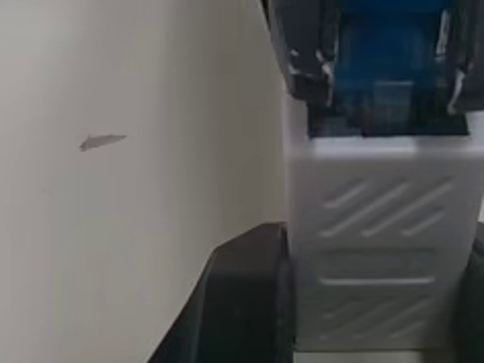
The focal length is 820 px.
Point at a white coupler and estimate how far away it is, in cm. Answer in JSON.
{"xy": [382, 220], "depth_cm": 8.0}
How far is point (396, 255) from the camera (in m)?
0.083
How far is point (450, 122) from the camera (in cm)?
7.5
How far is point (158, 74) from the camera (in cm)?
15.4
